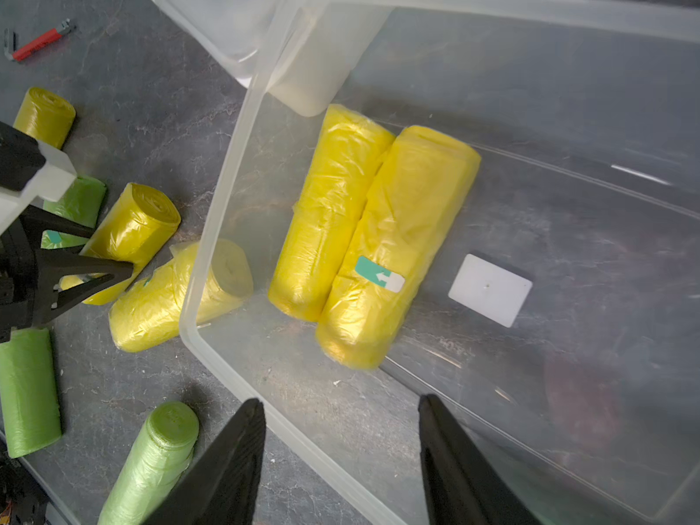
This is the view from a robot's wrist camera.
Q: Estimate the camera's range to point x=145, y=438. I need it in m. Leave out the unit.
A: 0.261
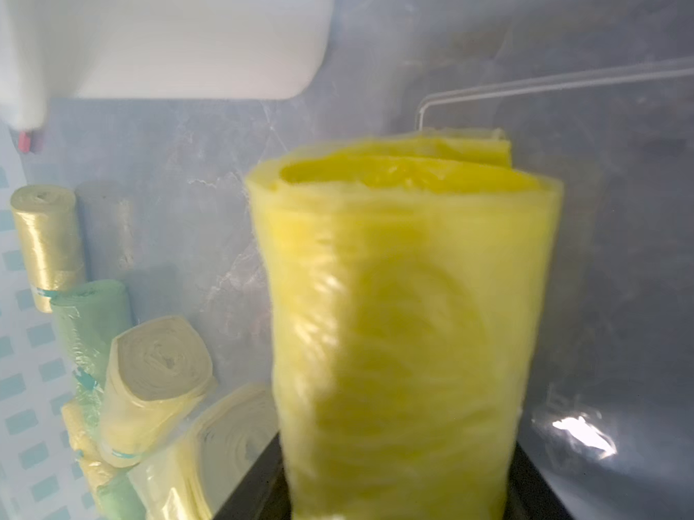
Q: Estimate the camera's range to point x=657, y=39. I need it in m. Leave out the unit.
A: 0.053
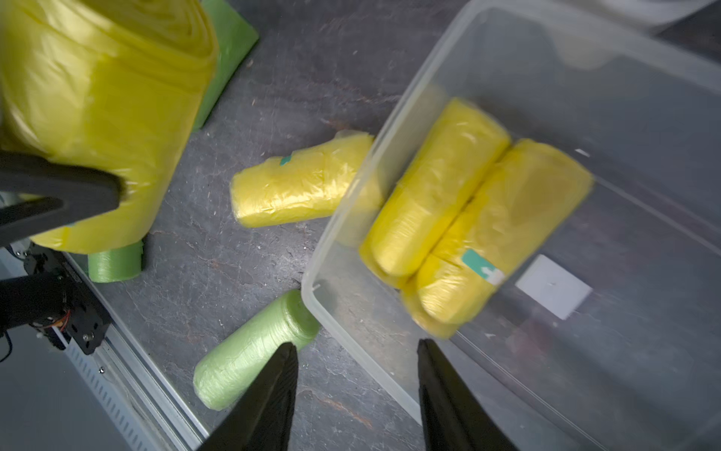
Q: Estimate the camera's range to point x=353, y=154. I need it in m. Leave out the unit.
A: 0.195
